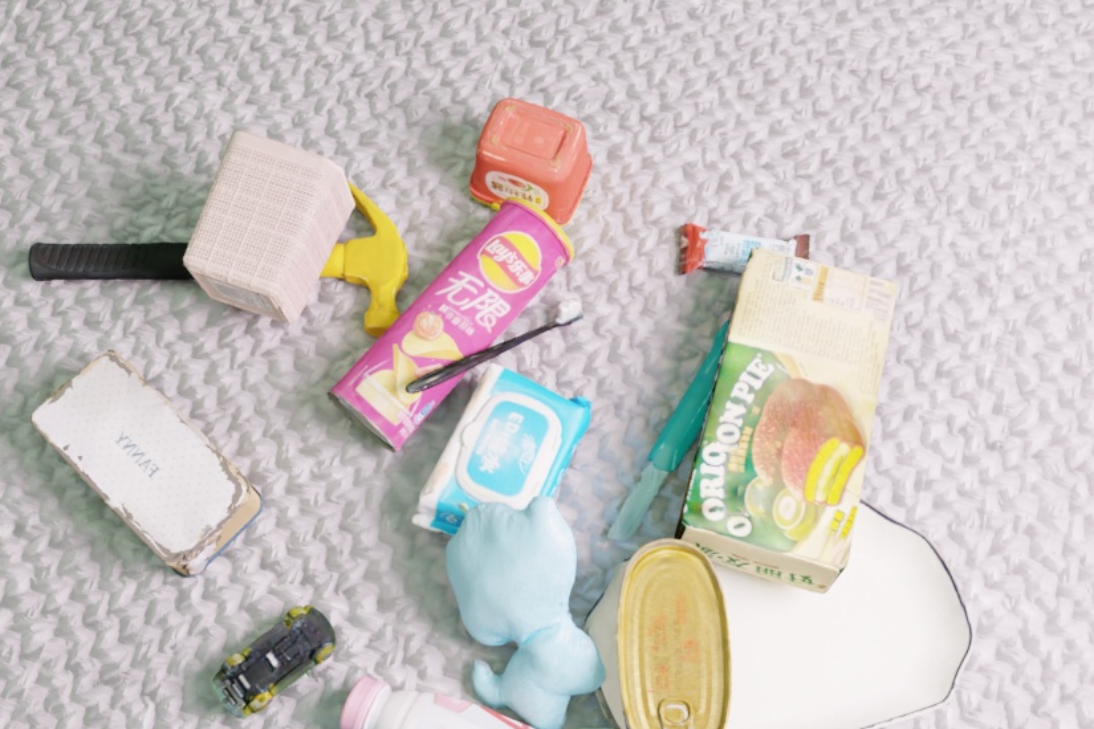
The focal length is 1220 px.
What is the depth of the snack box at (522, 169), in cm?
97.7
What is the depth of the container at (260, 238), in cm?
91.8
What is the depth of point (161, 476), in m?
0.875
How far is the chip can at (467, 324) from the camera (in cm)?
93.1
